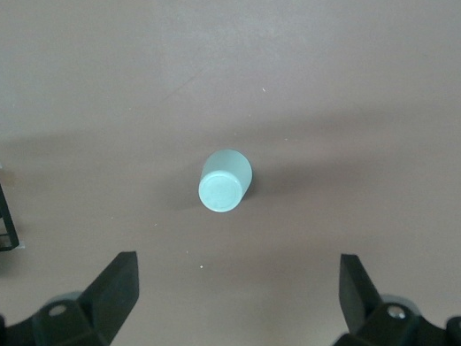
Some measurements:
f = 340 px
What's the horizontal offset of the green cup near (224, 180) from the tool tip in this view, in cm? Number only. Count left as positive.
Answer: +3.8
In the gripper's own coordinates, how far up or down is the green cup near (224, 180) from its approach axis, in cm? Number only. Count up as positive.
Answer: -2.6
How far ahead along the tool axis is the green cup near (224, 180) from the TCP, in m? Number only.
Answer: 0.268
